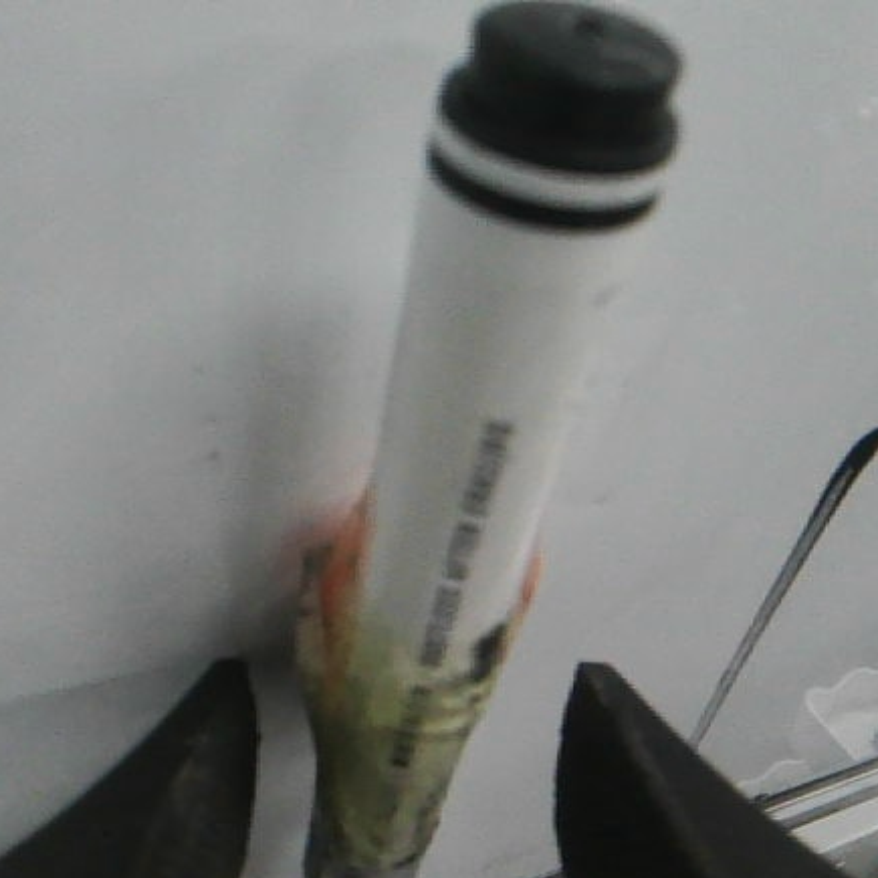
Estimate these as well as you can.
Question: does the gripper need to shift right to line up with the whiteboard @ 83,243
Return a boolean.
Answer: false

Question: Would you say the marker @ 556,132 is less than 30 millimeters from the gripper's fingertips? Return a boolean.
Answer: false

